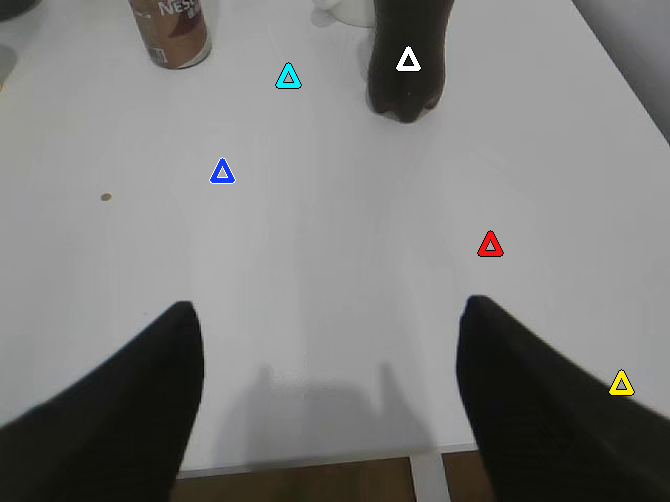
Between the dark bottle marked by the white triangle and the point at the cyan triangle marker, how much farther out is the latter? 8.2 centimeters
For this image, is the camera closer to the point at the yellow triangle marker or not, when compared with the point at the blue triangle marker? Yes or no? Yes
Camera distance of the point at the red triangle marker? 33.3 centimeters
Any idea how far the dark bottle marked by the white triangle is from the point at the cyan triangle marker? 12.3 centimeters
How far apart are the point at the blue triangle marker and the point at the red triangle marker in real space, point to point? 19.4 centimeters
